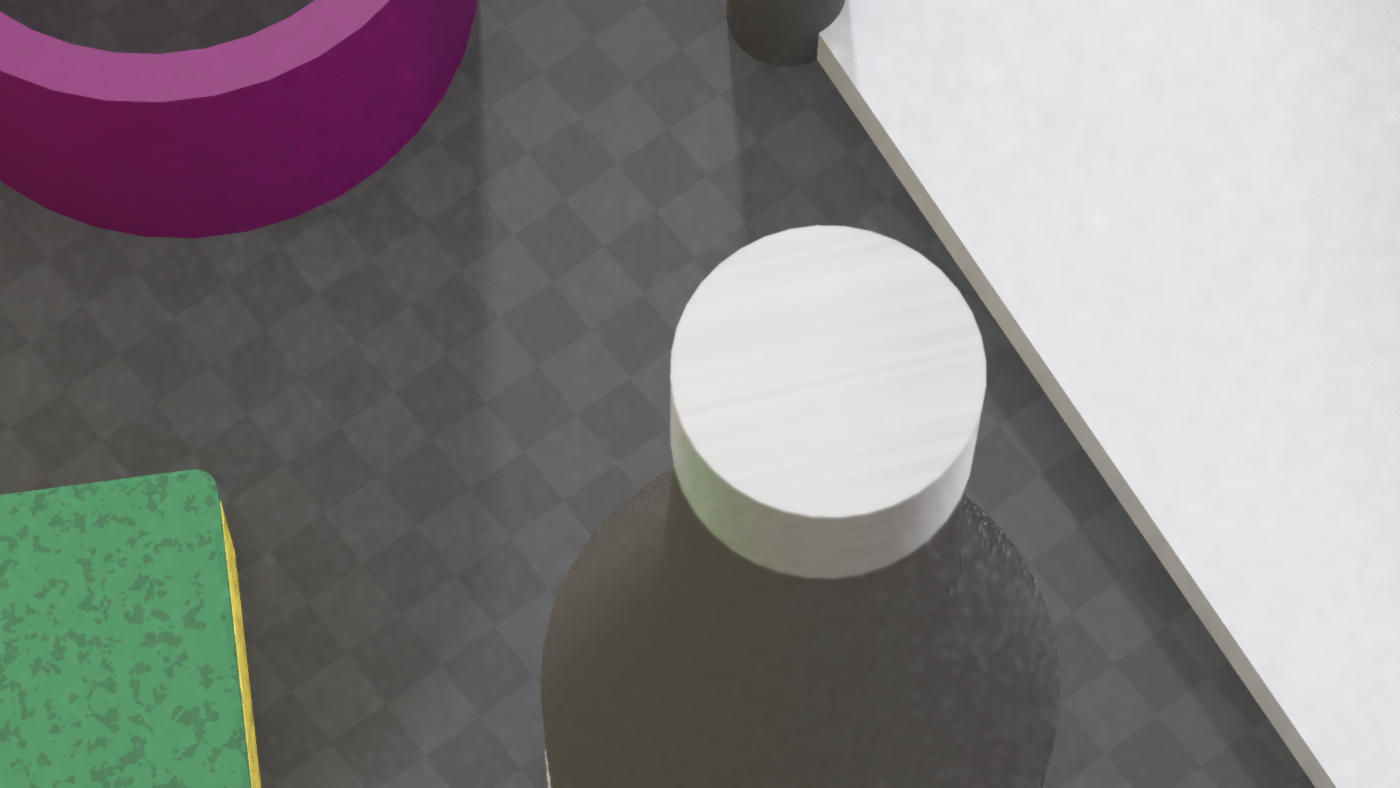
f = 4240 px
The camera sees the surface at x=1283, y=492 at a depth of sixty-four centimetres.
The distance between the lens and the surface at x=675, y=412 is forty centimetres.
distance from the surface at x=1355, y=567 to the surface at x=695, y=251 is roughly eleven centimetres
